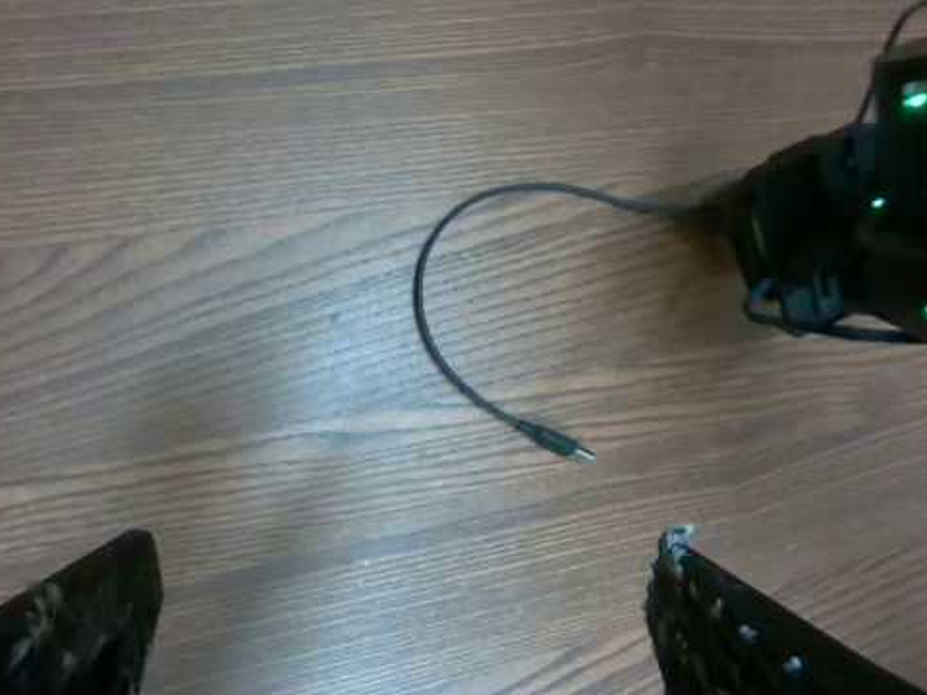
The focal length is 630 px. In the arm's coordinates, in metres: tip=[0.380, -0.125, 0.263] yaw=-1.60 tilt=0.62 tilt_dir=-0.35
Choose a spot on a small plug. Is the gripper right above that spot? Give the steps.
Small plug: at (541, 435)
Spot straight below the gripper: (306, 464)
Gap right in the picture ≈ 0.140 m
Gap up in the picture ≈ 0.018 m
Picture right, in the arm's axes = (cos(yaw), sin(yaw)) = (cos(-1.60), sin(-1.60)) = (-0.029, -1.000)
Picture up, in the arm's axes = (-sin(yaw), cos(yaw)) = (1.000, -0.029)
Move = gap right · picture right + gap up · picture up = 0.140 · (-0.029, -1.000) + 0.018 · (1.000, -0.029) = (0.014, -0.141) m
Target = tip + move = (0.380, -0.125) + (0.014, -0.141) = (0.394, -0.266) m
Length of the move = √(0.014² + (-0.141)²) = 0.142 m
Lined up (within 0.02 m)? 0.142 ≥ 0.02, so no
